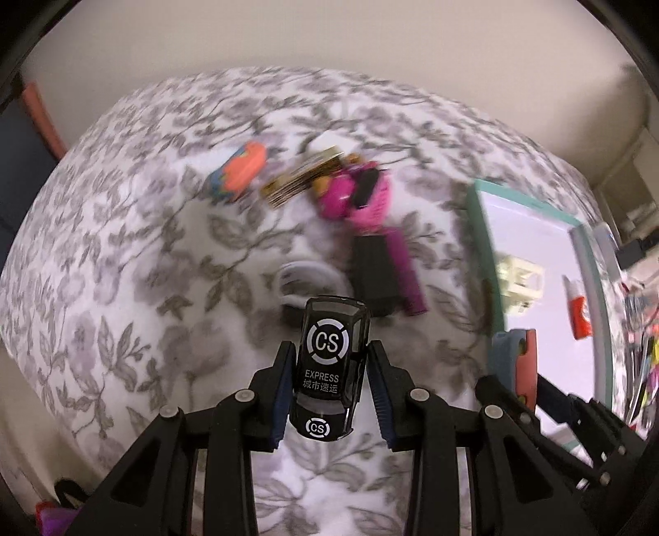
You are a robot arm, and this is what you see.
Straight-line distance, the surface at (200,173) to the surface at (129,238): 116 millimetres.
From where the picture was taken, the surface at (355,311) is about 105 millimetres away.
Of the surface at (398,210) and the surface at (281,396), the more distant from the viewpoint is the surface at (398,210).
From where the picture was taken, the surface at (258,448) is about 65 millimetres away.
